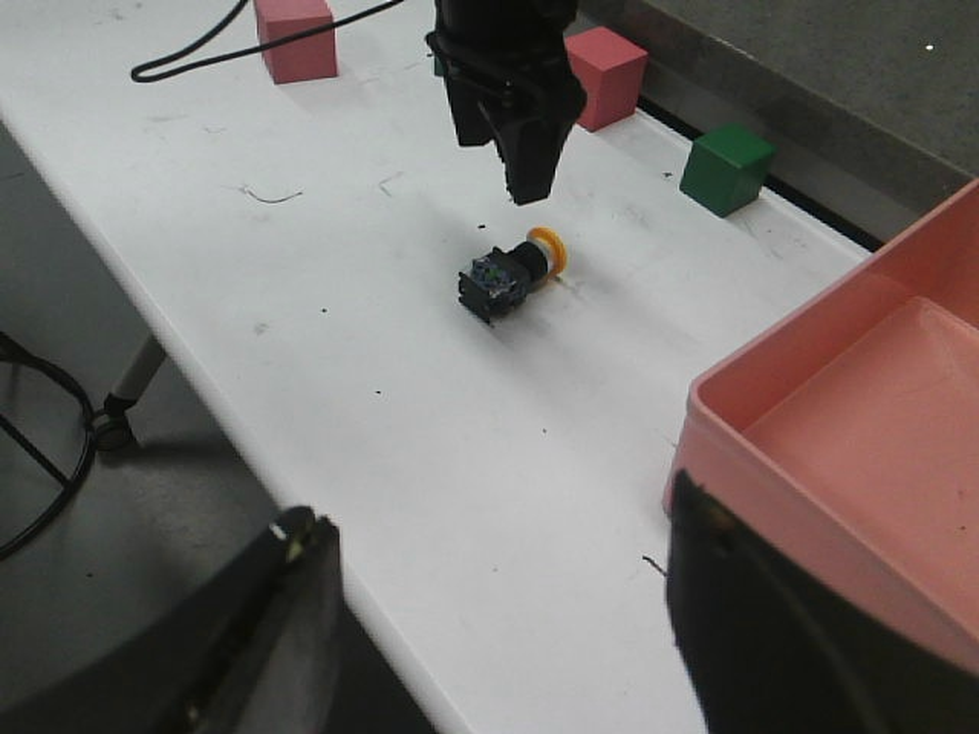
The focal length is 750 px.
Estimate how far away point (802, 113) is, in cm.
59.5
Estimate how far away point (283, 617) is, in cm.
9.1
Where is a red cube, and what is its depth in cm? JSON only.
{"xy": [606, 61], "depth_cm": 65.7}
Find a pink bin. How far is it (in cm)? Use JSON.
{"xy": [831, 431], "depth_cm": 48.0}
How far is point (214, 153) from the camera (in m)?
0.627
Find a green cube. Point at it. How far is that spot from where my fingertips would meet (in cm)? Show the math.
Where the fingertips would meet: pixel (504, 555), depth ≈ 11.7 cm
Green cube: pixel (728, 161), depth ≈ 59.3 cm
Ahead = object depth − fingertip depth = 59.3 − 11.7 = 47.6 cm
Right of the fingertips ≈ 18.8 cm
Down from the fingertips ≈ -17.9 cm
Distance = √(ahead² + right² + down²) = √(47.6² + 18.8² + (-17.9)²) = 54.2 cm
